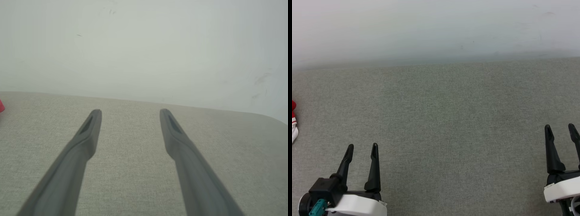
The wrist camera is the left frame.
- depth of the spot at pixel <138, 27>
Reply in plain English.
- Somewhere near 52.6 cm.
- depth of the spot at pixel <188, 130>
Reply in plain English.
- Somewhere near 37.6 cm.
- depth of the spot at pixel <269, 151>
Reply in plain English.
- Somewhere near 37.0 cm.
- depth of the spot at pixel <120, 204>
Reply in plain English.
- Somewhere near 19.8 cm.
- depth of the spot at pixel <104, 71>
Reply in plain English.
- Somewhere near 58.2 cm.
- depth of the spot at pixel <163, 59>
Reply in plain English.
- Somewhere near 59.9 cm.
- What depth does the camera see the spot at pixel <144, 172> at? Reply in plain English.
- About 24.7 cm.
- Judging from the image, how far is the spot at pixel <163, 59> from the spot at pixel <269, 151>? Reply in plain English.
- I get 44.6 cm.
